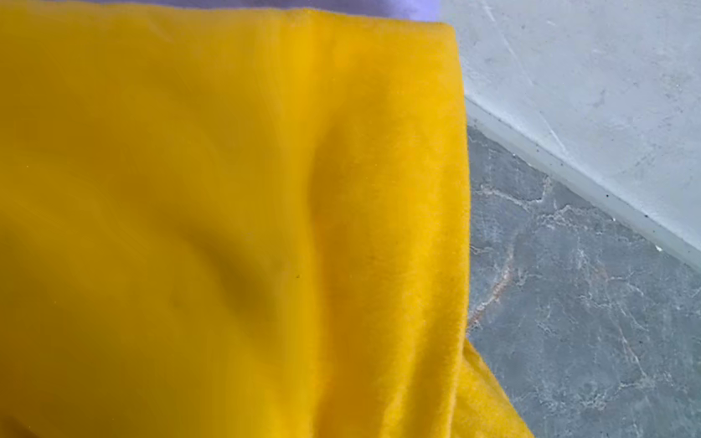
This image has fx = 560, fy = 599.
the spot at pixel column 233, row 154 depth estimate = 12.9 cm
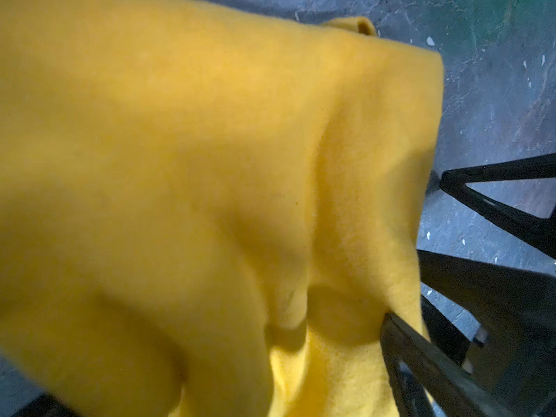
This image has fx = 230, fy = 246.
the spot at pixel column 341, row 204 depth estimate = 9.8 cm
